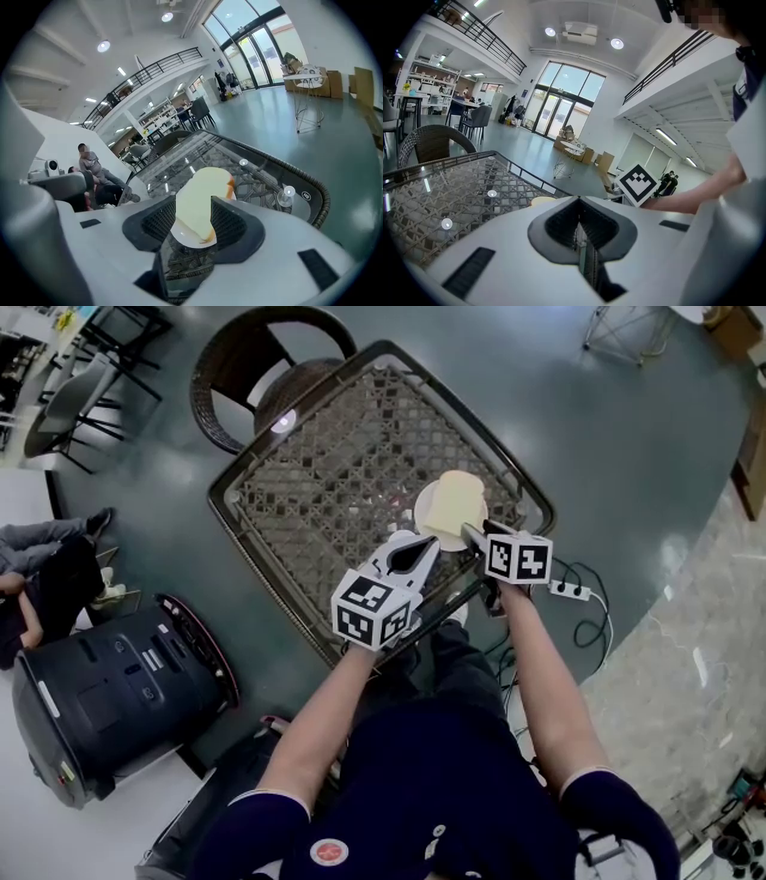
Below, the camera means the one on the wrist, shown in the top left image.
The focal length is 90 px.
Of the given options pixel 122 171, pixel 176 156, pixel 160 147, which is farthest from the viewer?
pixel 122 171

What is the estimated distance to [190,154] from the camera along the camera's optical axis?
0.41 metres

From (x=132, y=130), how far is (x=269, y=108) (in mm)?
8470

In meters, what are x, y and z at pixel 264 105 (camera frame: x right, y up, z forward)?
(1.827, 1.208, 1.771)

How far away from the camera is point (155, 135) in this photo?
3.27m

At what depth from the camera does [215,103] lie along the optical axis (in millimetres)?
4966

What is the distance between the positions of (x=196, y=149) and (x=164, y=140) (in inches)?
24.94

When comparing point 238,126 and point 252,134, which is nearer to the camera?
point 252,134

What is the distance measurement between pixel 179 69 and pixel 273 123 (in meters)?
4.74

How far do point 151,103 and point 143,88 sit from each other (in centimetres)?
202.3

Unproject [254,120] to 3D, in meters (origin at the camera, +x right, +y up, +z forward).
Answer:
(1.246, 0.646, 1.553)

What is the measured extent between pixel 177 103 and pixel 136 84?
122.43 inches

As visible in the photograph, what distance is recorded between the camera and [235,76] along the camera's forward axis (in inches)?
140.06

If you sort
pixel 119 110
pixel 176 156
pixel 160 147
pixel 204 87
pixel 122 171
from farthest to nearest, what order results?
pixel 204 87, pixel 119 110, pixel 122 171, pixel 160 147, pixel 176 156

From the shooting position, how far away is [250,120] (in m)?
1.65

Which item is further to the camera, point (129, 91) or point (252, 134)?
point (129, 91)

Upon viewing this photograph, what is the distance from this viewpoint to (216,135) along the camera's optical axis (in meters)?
0.39

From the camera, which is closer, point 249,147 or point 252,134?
point 249,147

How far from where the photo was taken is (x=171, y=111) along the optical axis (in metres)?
4.42

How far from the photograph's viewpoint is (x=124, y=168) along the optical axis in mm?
2643

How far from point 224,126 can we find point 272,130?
112.4 centimetres

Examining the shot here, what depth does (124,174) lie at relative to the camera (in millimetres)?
2501

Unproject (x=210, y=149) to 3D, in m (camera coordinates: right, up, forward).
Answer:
(0.072, 0.012, 0.359)
